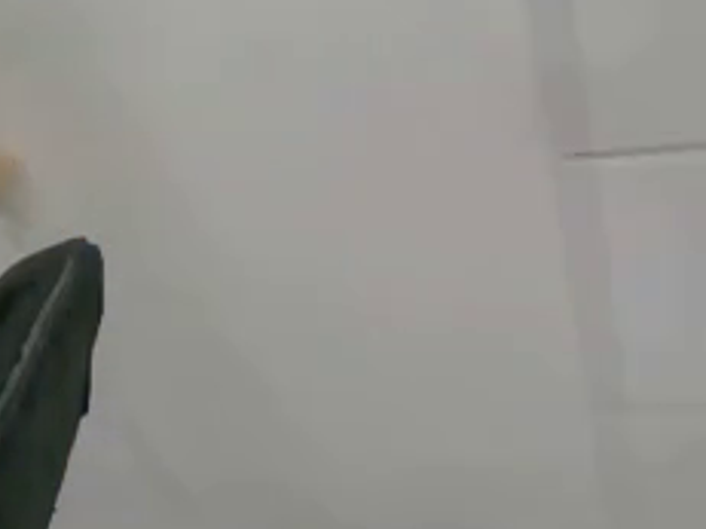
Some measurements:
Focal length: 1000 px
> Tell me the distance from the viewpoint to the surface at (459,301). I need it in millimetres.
699 millimetres.
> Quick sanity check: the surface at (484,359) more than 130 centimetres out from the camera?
No.
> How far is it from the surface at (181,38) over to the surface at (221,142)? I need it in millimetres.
76 millimetres.
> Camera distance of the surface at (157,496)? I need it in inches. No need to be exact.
38 inches.
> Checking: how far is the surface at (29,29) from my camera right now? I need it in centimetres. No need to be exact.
58 centimetres.
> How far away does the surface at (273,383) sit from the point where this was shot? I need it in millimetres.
800 millimetres.
